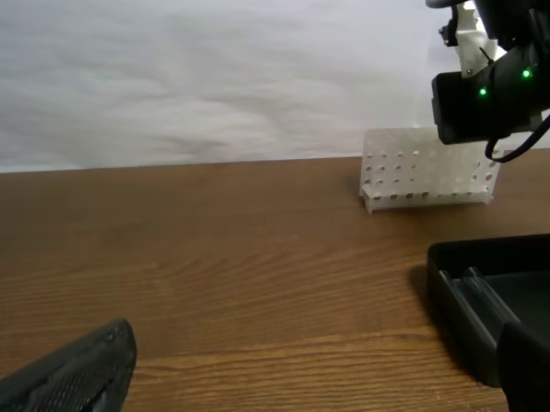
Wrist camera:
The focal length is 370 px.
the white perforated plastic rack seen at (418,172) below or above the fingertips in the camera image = Above.
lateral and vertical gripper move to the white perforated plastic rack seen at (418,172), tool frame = Right by 12.3 centimetres; down by 9.5 centimetres.
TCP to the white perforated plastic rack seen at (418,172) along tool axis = 37.5 centimetres.
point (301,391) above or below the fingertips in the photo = Below.
